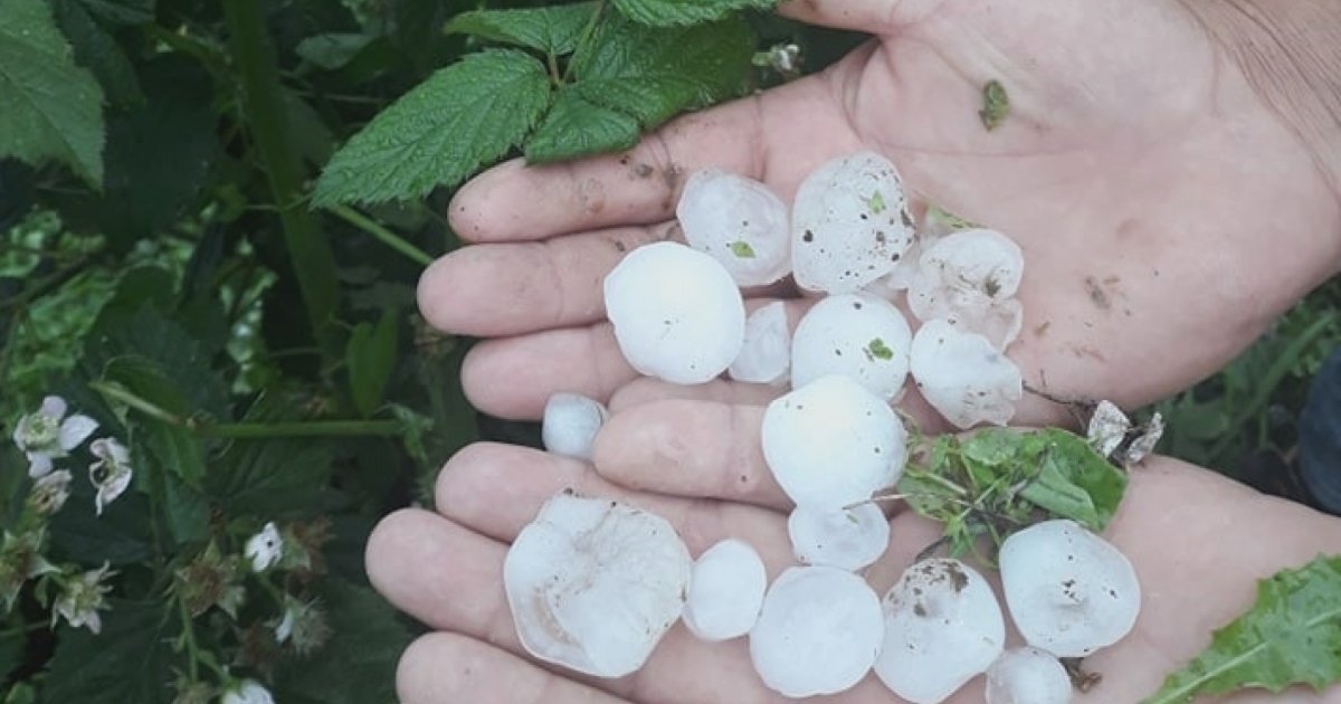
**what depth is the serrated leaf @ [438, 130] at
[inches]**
Maybe 18.2 inches.

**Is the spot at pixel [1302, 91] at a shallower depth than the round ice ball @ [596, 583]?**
No

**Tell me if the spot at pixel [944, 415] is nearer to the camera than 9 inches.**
No

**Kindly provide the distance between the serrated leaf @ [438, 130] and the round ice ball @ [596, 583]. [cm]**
The distance is about 9.9 centimetres.

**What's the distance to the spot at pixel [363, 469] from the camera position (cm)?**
Its depth is about 55.3 centimetres.

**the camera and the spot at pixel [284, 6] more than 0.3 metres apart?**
Yes

